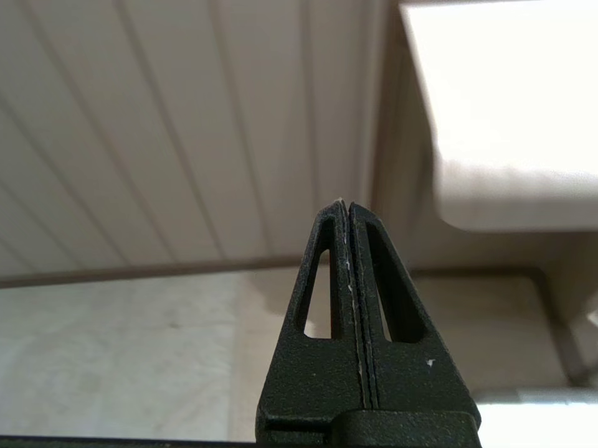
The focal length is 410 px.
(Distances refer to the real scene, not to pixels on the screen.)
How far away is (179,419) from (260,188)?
552 mm

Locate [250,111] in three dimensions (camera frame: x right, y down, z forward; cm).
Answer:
(-8.1, -18.9, 68.6)

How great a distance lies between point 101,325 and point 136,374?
183 millimetres

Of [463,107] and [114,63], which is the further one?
[114,63]

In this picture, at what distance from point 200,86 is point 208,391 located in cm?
67.4

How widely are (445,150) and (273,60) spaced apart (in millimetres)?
391

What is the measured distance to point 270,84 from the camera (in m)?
0.65

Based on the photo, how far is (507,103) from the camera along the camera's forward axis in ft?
1.07

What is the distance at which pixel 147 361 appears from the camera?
99.0 cm

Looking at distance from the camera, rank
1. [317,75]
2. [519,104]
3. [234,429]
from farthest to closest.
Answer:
[234,429]
[317,75]
[519,104]

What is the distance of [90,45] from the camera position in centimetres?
59.1

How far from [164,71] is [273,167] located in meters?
0.27

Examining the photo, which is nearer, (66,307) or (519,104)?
(519,104)

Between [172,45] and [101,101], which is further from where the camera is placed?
[101,101]

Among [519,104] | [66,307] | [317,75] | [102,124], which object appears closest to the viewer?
[519,104]

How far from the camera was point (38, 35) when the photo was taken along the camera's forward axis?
0.58 metres

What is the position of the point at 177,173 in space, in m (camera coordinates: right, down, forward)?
(-0.241, -0.100, 0.813)

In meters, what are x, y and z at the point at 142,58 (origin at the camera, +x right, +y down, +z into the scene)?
(-0.231, -0.245, 0.610)

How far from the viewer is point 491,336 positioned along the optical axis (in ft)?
3.27

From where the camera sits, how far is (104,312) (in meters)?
1.09

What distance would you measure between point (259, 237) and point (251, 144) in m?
0.32

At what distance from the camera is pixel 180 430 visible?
35.35 inches

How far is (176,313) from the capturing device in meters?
1.05
